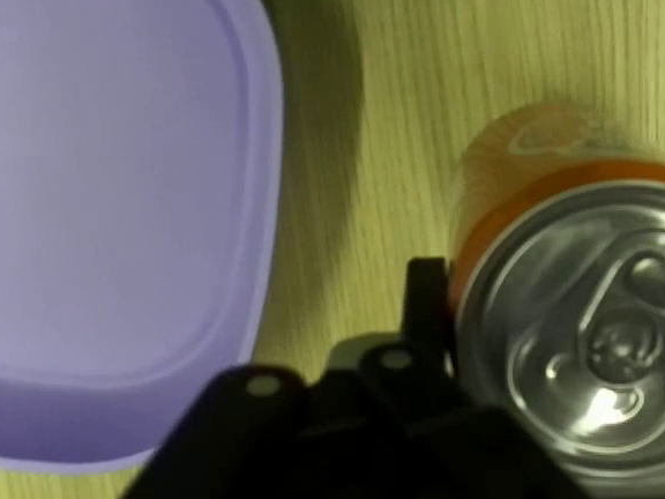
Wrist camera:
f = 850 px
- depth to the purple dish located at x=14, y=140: 28.2 cm
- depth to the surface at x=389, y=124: 26.3 cm
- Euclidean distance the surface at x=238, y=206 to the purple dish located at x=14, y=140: 7.3 cm
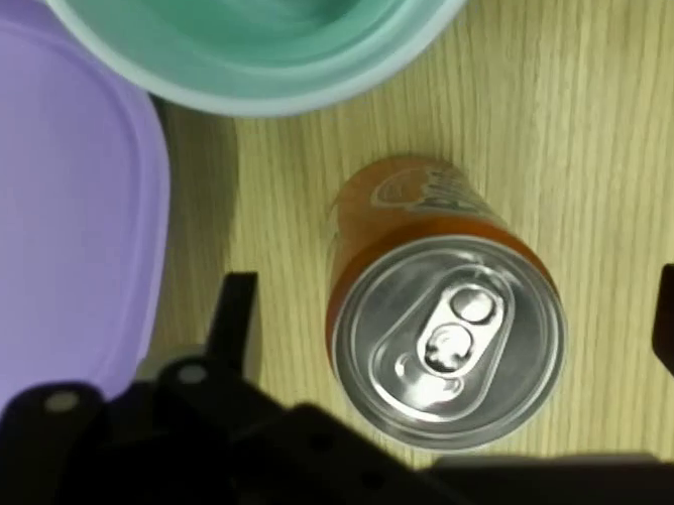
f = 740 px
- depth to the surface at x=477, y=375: 17.5 cm
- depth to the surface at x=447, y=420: 17.7 cm
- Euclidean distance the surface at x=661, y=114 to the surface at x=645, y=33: 2.9 cm
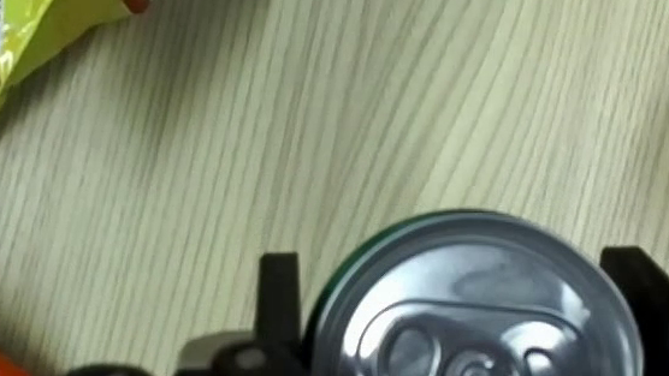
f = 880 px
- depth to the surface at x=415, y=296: 14.0 cm
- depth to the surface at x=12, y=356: 30.9 cm
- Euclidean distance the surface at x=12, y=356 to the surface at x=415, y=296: 21.6 cm
